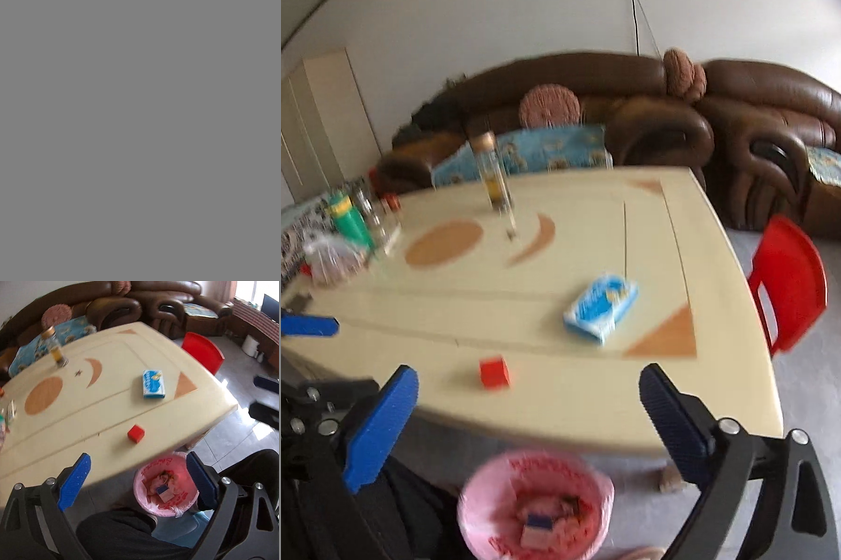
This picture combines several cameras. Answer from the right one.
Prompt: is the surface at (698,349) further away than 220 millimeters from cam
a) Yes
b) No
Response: a

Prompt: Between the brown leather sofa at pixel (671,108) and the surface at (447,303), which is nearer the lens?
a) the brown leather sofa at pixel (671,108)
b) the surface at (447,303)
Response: b

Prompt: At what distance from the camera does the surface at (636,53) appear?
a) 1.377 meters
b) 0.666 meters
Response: a

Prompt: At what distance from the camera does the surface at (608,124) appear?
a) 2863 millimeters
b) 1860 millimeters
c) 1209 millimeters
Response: c

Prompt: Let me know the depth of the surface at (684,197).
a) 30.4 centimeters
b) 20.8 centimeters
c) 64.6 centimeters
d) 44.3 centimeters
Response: c

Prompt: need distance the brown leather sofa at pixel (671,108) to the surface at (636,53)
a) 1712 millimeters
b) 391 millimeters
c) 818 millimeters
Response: c

